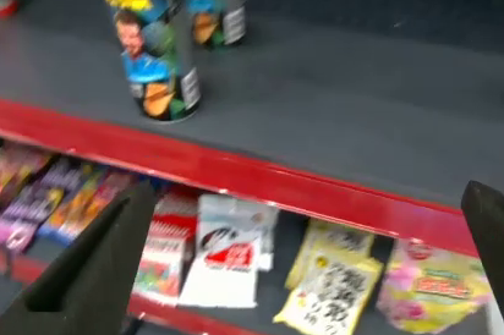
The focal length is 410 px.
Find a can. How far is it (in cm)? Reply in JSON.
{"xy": [149, 14], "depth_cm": 31.1}
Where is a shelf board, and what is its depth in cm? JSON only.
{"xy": [348, 127], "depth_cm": 40.7}
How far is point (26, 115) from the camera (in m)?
0.426
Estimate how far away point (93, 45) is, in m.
0.513
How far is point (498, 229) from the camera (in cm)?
10.8
